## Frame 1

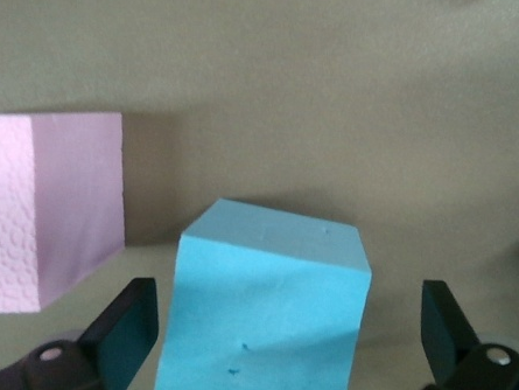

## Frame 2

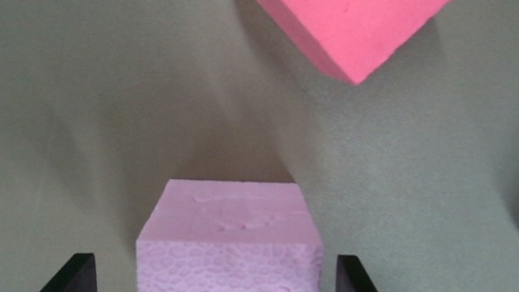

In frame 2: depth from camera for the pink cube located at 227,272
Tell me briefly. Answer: About 13.1 cm.
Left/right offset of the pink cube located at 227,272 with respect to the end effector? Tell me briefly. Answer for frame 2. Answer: Close to 0.6 cm to the right.
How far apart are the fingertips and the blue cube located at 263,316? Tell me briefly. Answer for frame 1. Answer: Estimated at 3.0 cm.
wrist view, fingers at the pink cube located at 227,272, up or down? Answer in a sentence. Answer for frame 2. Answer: Nudge it up.
